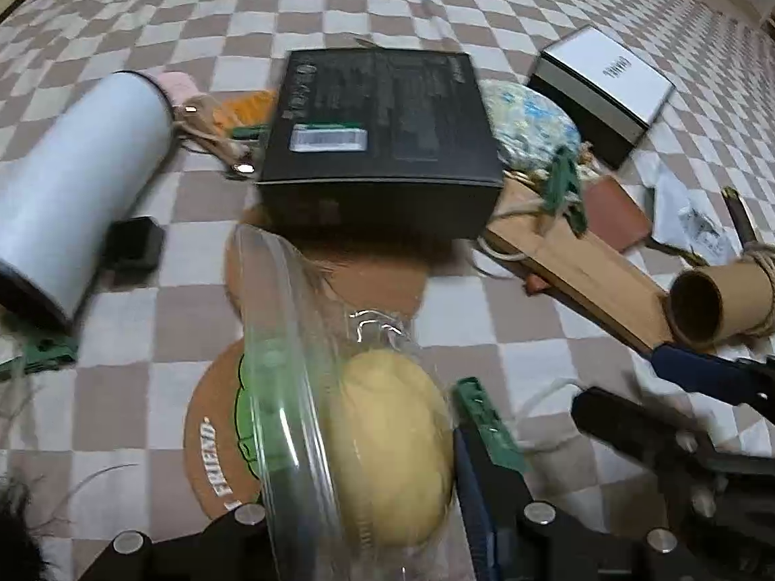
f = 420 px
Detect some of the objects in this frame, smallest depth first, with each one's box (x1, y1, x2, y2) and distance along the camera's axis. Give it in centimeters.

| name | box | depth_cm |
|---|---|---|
| yellow ball | [327, 349, 453, 547] | 9.7 |
| round cork coaster | [183, 340, 261, 519] | 13.4 |
| small black cube | [102, 217, 164, 275] | 15.5 |
| black box | [257, 48, 503, 240] | 15.6 |
| cardboard tube | [665, 261, 772, 349] | 18.0 |
| round cork coaster | [225, 205, 430, 318] | 19.3 |
| wooden board | [485, 180, 673, 355] | 19.9 |
| black box | [528, 26, 673, 169] | 21.9 |

